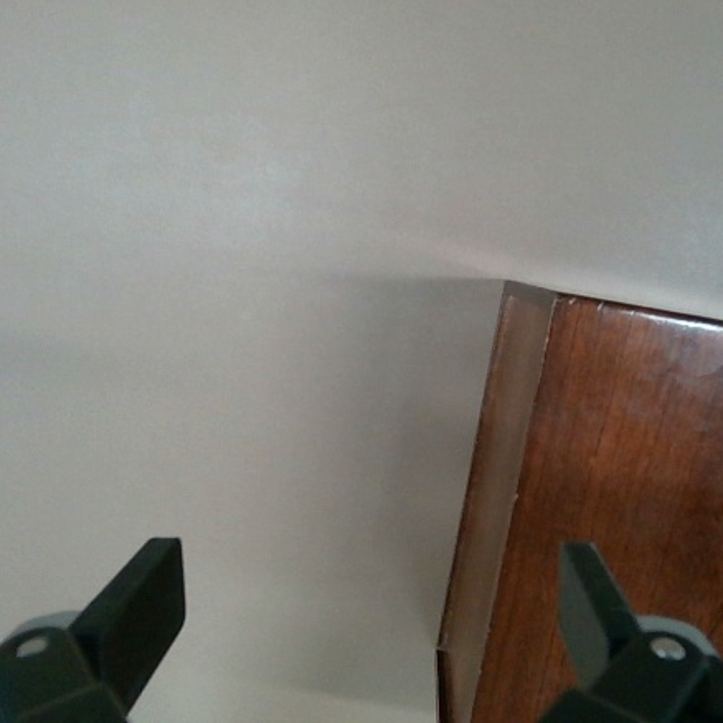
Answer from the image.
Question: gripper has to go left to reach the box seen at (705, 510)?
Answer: no

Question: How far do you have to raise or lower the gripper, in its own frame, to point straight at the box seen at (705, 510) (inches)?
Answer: down: 2.0

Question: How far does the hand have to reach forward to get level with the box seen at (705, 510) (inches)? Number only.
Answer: 7.2

